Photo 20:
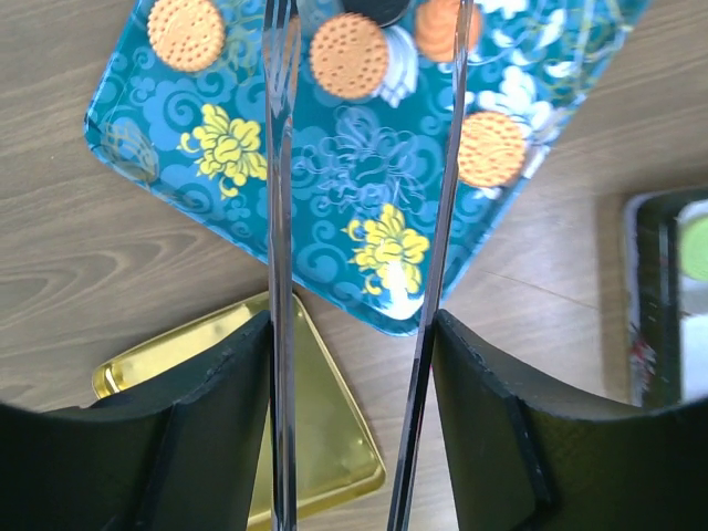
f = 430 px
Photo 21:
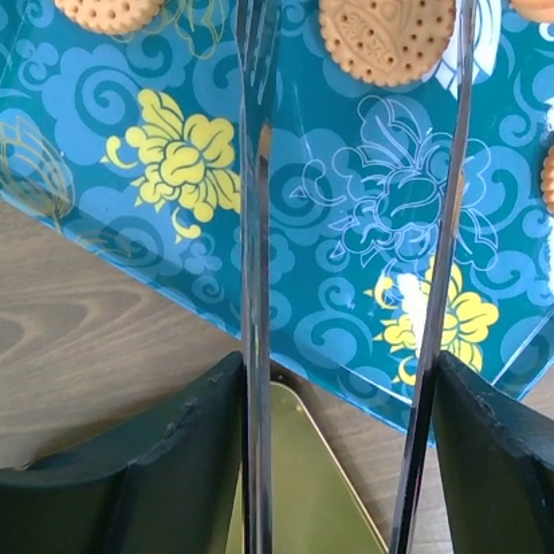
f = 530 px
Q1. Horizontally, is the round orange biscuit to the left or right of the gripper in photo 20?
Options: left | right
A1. right

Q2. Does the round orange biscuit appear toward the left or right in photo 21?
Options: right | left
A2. left

